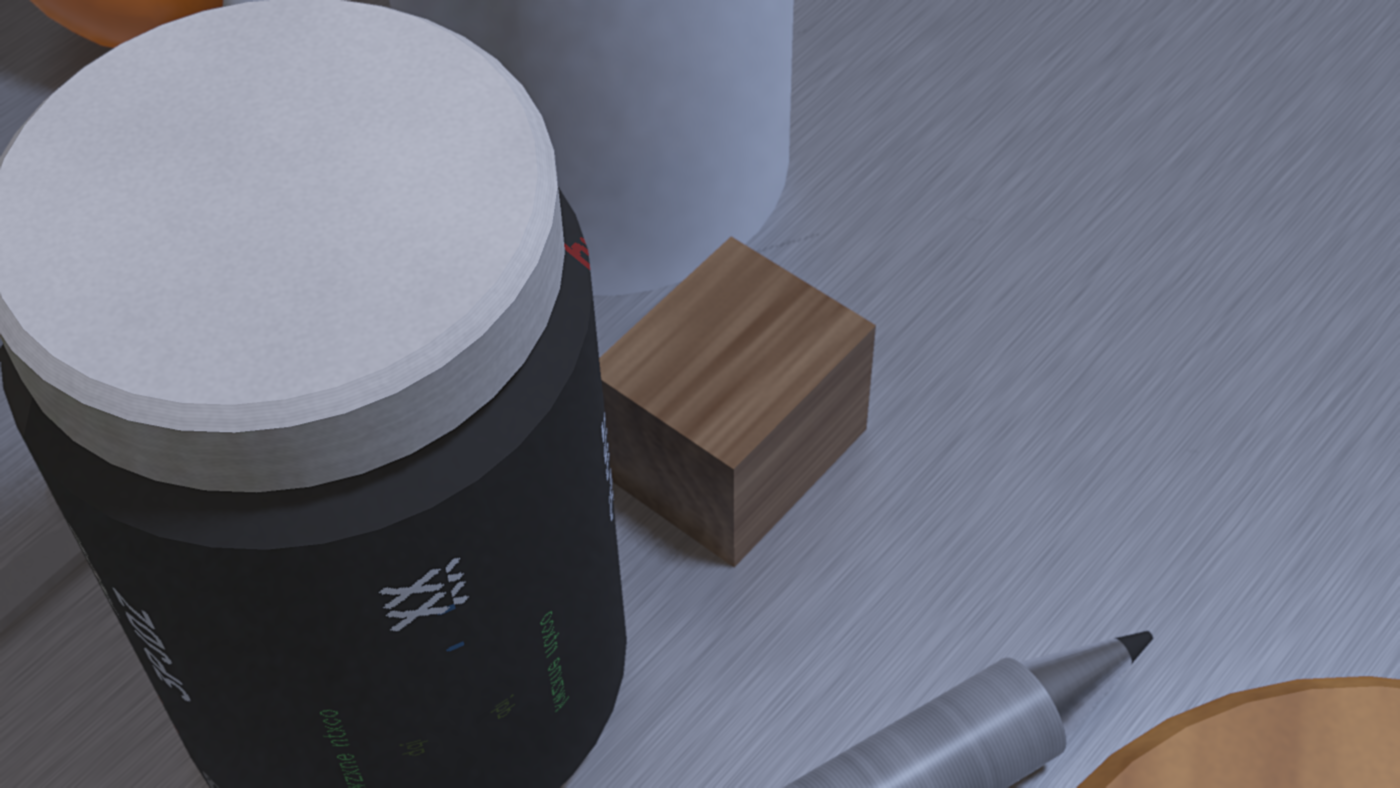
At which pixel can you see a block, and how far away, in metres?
[735,398], 0.295 metres

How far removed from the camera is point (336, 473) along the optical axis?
0.665 feet

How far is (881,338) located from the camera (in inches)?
13.31

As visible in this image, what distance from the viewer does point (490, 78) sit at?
0.724 ft

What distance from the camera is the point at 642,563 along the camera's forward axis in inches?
12.26

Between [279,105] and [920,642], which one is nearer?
[279,105]

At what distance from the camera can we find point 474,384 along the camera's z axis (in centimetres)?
20.5

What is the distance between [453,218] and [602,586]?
7.2 centimetres

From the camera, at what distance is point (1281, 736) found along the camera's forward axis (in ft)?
0.49

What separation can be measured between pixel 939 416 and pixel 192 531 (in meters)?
0.15

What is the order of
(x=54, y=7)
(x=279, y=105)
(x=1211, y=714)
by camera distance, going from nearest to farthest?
(x=1211, y=714), (x=279, y=105), (x=54, y=7)

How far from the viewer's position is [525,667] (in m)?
0.25

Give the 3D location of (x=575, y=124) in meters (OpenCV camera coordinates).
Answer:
(-0.020, -0.044, 0.310)

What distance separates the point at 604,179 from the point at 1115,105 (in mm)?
111

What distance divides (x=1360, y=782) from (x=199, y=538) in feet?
0.40

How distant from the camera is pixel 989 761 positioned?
0.27m

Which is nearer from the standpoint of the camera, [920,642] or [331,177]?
[331,177]

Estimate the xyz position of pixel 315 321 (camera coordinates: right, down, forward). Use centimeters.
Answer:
(-4.0, -0.8, 20.0)
